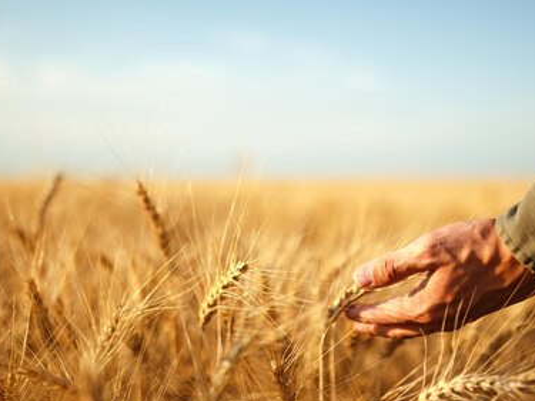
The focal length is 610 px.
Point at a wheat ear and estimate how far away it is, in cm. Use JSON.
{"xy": [220, 291], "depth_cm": 55.1}
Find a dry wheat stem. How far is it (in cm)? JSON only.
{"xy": [330, 347], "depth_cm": 57.0}
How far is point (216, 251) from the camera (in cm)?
65.7
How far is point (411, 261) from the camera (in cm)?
49.9
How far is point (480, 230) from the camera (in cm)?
49.1
